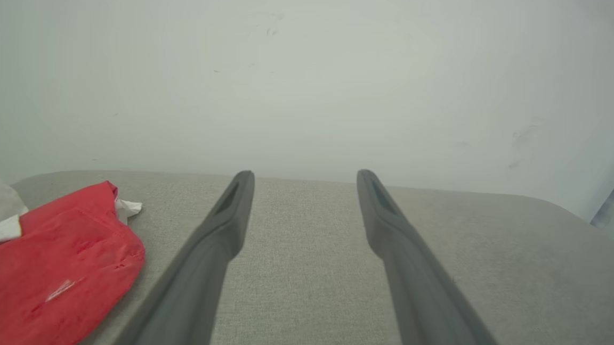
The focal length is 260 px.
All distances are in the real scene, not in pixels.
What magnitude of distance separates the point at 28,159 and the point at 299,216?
65.0cm

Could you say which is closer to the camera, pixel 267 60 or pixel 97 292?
pixel 97 292

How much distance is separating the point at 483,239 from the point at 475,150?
1.325 ft

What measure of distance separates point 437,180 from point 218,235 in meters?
0.77

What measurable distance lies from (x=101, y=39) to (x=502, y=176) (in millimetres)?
1054

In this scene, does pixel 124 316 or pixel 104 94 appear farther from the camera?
pixel 104 94

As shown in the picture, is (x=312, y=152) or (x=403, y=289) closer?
(x=403, y=289)

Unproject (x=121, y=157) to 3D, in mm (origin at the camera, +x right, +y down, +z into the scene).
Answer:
(-421, -34, 591)

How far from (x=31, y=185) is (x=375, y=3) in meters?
0.69

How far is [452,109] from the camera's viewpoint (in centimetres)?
63.9

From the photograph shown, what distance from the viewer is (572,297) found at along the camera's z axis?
1.010 feet

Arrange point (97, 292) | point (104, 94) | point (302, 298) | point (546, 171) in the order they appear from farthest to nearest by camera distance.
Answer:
point (546, 171) > point (104, 94) > point (302, 298) > point (97, 292)

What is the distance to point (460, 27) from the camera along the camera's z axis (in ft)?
1.80

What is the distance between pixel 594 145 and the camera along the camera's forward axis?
0.75m

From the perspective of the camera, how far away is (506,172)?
0.75 meters

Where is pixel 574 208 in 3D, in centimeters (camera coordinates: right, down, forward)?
(94.9, 13.1, 86.1)

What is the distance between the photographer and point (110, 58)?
1.636ft

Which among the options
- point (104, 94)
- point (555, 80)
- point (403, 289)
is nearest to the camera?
point (403, 289)

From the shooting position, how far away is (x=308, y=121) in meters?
0.61

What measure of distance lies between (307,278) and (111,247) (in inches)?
7.49

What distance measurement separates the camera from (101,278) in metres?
0.22

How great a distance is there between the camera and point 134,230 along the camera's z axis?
12.37 inches

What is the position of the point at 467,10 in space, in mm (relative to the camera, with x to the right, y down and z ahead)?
(354, -359, 535)
